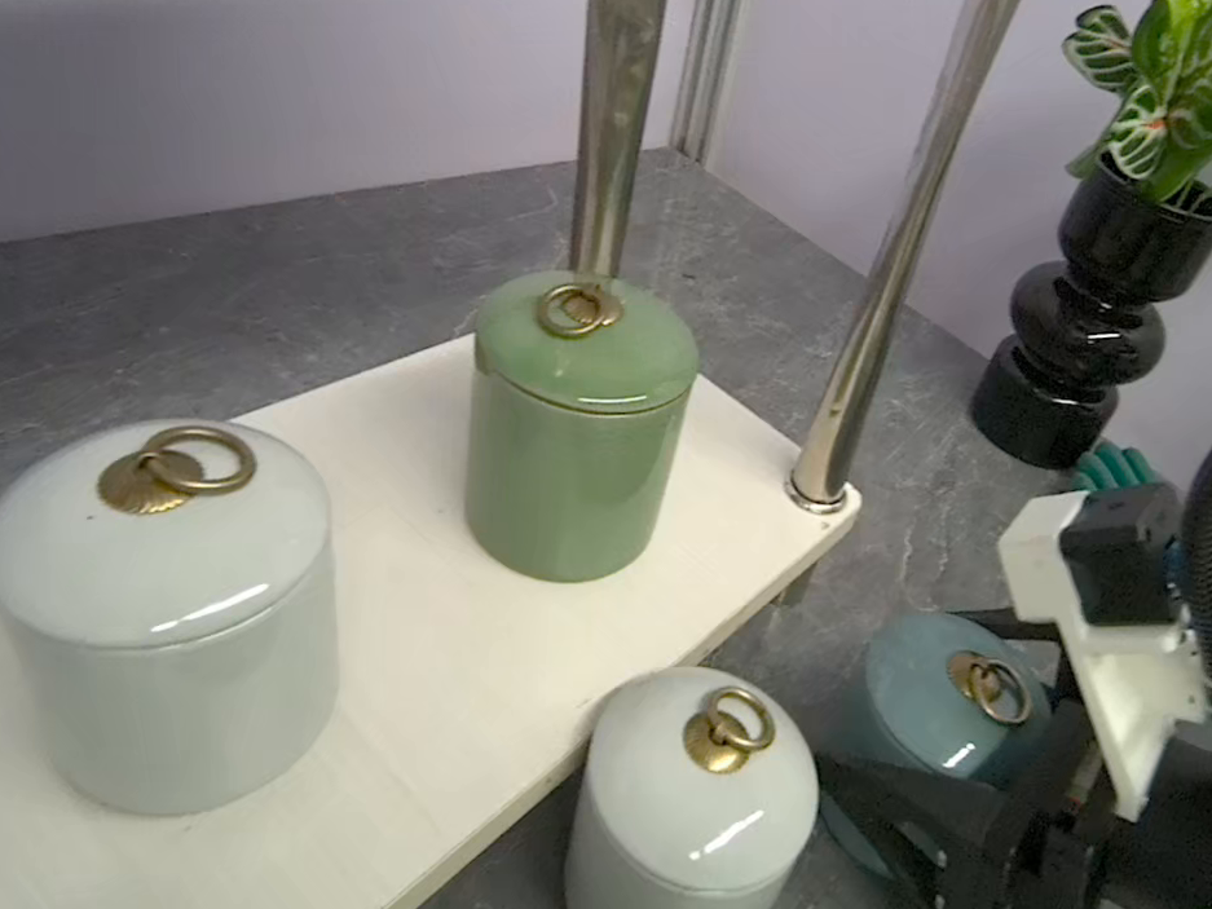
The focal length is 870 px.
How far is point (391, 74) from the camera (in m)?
0.657
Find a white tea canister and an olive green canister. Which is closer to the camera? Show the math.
White tea canister: at (153, 547), depth ≈ 20.4 cm
Olive green canister: at (584, 353), depth ≈ 29.4 cm
Depths: 20.4 < 29.4
Closer to the camera: white tea canister
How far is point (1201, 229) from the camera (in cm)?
50.3
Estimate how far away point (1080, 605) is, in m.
0.245
